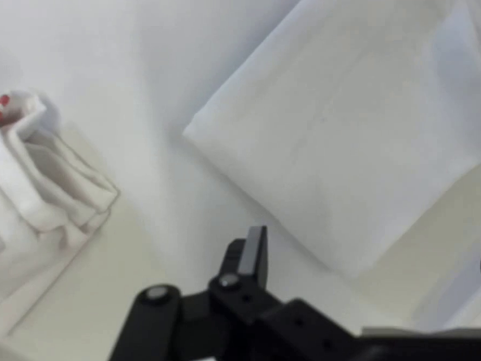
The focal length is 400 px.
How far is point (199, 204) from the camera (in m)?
0.269
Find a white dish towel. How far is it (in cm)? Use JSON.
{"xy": [386, 90], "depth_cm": 24.3}
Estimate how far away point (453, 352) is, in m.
0.092
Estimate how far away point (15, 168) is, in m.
0.202
